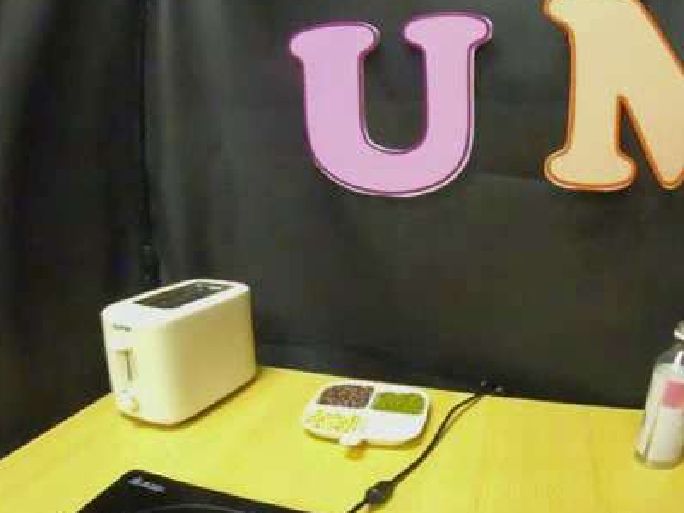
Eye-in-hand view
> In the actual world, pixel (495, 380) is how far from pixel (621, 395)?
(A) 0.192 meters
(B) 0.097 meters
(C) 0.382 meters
(A)
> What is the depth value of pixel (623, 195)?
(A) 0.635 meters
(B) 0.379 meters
(A)
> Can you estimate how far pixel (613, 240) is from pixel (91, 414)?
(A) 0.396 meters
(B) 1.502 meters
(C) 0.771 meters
(C)
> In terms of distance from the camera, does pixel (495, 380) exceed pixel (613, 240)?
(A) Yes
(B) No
(A)
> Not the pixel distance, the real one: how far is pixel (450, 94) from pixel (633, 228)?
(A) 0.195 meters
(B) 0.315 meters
(B)
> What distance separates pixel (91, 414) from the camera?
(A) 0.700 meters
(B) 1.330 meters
(A)
